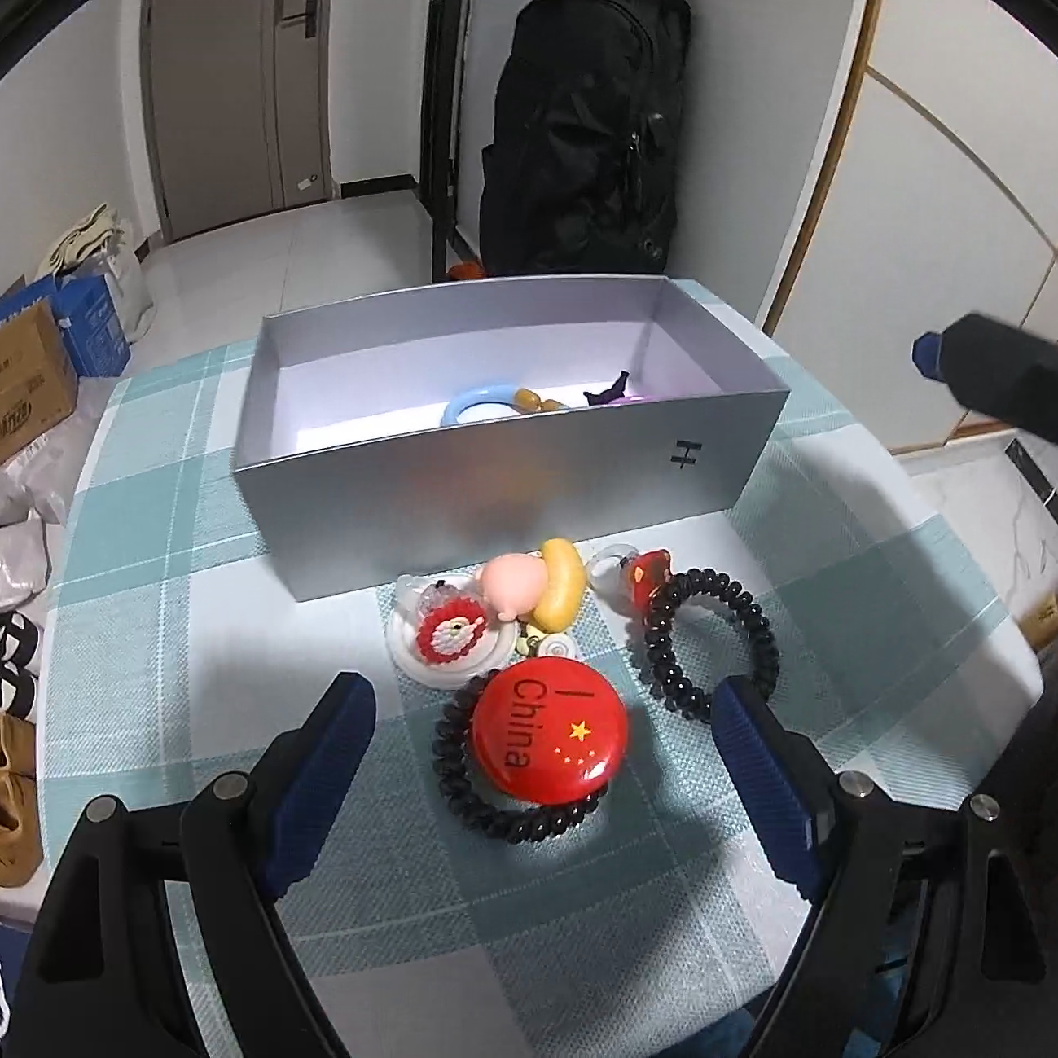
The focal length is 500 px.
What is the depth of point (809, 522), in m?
0.206
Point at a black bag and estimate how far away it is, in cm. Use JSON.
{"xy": [580, 166], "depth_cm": 37.0}
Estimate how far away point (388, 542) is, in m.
0.154
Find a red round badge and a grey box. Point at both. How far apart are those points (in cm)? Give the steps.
Red round badge: pixel (548, 732), depth ≈ 12.9 cm
Grey box: pixel (358, 493), depth ≈ 13.3 cm
Difference across the image ≈ 8.3 cm
Depth difference = 13.3 − 12.9 = 0.4 cm
Total distance = √(difference across the image² + depth difference²) = √(8.3² + 0.4²) = 8.3 cm
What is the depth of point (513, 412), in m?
0.228
